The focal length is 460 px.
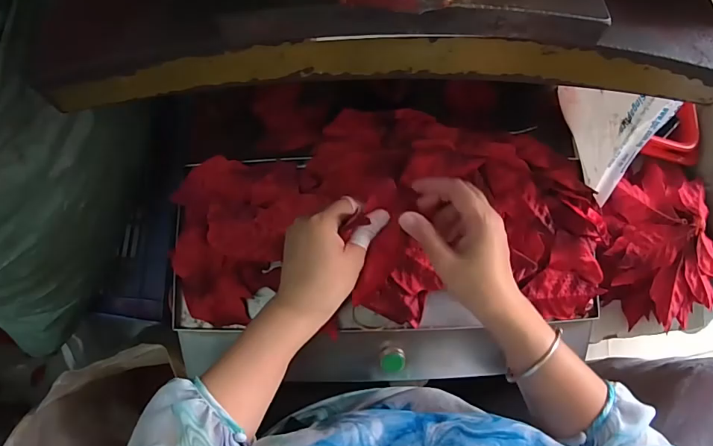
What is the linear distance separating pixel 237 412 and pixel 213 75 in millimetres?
263

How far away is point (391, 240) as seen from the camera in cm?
42.1

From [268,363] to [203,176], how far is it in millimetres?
246

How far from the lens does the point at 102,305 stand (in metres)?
0.637

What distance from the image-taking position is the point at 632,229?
1.592 ft

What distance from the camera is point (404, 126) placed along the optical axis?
1.669ft

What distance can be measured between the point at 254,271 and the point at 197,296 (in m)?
0.072

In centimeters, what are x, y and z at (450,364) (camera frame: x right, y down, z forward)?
(11.5, 17.1, 52.9)

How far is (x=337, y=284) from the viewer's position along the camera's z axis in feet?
1.316

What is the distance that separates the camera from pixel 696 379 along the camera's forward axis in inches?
17.88

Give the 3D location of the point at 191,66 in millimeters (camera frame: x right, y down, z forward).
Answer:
(-96, -93, 245)

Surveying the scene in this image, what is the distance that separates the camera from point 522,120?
55.2 cm

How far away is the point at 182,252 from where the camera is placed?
50.2cm

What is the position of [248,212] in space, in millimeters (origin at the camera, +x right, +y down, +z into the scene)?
(-120, -13, 500)

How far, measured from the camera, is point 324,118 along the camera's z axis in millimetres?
528
